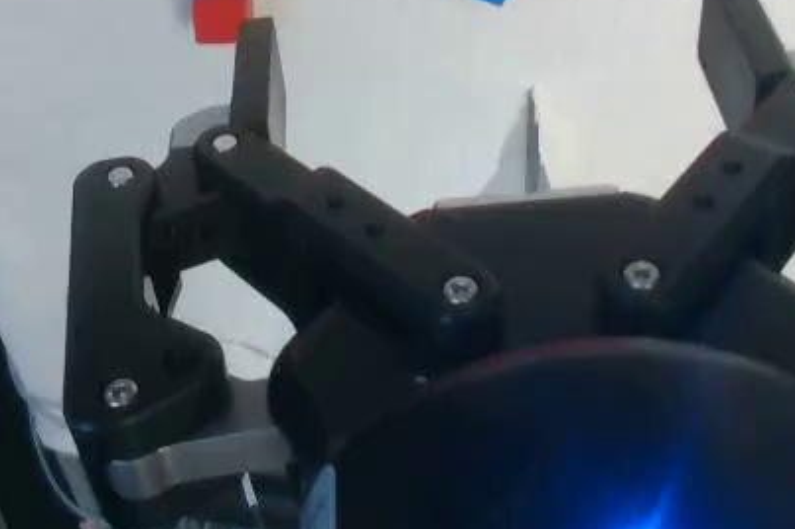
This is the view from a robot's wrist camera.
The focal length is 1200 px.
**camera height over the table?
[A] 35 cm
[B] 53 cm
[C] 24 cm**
[B] 53 cm

